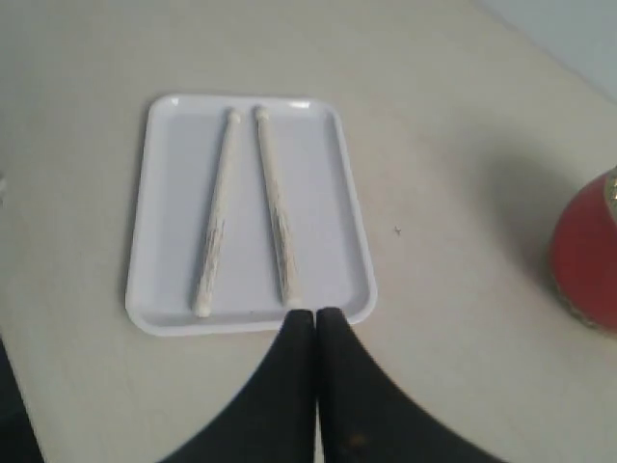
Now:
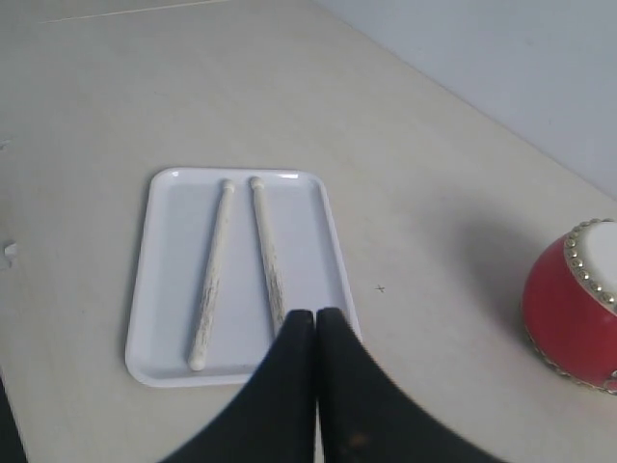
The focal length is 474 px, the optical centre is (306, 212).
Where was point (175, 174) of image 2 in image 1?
[175, 101]
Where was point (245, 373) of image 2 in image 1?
[252, 321]
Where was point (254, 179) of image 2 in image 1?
[259, 109]
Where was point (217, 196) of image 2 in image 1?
[221, 127]
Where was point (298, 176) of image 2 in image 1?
[309, 104]
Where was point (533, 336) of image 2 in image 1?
[561, 284]
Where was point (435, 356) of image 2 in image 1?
[453, 304]
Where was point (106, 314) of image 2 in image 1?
[105, 257]
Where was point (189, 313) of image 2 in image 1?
[193, 256]
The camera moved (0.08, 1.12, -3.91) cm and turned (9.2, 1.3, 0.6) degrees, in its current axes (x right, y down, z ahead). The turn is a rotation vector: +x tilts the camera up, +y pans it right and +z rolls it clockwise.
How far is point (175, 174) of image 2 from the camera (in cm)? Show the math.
In image 1: (175, 101)
Lens distortion: small
Corrected for the turn = (175, 101) rotated by (-9.2, -1.3, -0.6) degrees = (166, 180)
Disparity in x = 166 - 175 = -9 px, too small to triangulate
Estimated depth ≈ 53.9 cm
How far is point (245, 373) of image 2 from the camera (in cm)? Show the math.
In image 1: (252, 321)
Lens distortion: small
Corrected for the turn = (252, 321) rotated by (-9.2, -1.3, -0.6) degrees = (240, 406)
Disparity in y = 406 - 373 = 33 px
Pixels from centre = 406 - 212 = 194 px
Depth = (focal length * move down - pixels from centre * move ahead) / disparity = (474 * 1.12 - 194 * (-3.91)) / 33 = (530.88 - (-758.54)) / 33 = 1289.42 / 33 = 39.1 cm
